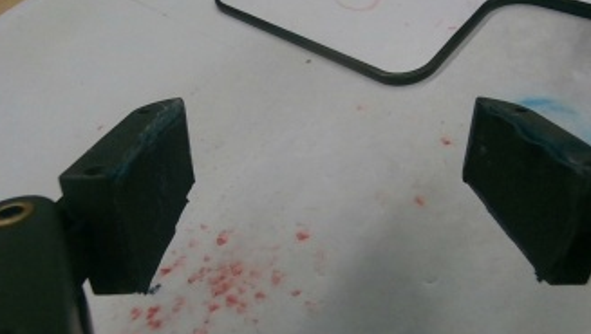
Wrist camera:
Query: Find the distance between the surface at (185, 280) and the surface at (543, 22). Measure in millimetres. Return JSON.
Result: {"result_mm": 196}
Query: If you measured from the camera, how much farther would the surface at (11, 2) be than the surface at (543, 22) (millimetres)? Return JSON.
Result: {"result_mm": 193}
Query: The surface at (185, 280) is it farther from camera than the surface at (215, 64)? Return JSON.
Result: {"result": false}
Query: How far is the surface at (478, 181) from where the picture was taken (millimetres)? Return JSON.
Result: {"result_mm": 101}
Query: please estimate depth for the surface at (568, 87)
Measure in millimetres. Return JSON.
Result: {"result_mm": 155}
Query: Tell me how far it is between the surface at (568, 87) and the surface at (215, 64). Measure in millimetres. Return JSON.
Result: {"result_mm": 171}
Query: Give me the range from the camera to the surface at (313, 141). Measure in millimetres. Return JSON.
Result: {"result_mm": 172}
